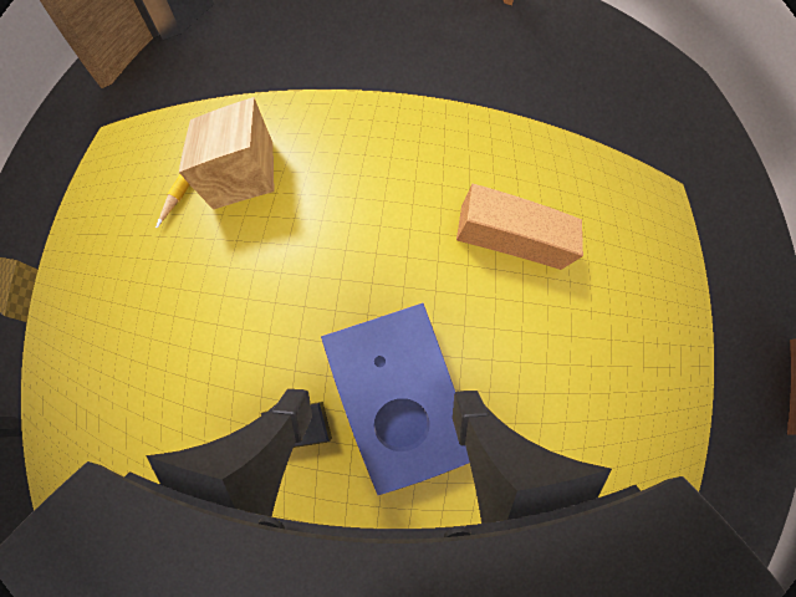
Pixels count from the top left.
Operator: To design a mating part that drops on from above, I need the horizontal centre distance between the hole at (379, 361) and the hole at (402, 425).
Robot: 3.2 cm
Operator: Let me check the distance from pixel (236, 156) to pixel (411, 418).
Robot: 16.8 cm
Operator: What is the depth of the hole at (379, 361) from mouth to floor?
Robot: 0.4 cm
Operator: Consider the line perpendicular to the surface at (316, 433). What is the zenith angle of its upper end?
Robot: 0°
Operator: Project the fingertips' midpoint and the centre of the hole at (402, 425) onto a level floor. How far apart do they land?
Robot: 1.6 cm
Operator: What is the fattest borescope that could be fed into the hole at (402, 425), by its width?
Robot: 2.6 cm
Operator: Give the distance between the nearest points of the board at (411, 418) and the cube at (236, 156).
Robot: 10.5 cm
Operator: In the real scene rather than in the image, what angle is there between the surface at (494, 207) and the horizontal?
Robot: 0°
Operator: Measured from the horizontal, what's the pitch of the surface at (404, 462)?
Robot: 0°
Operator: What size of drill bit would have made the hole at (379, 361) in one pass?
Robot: 0.5 cm
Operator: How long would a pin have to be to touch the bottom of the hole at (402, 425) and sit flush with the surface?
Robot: 0.9 cm
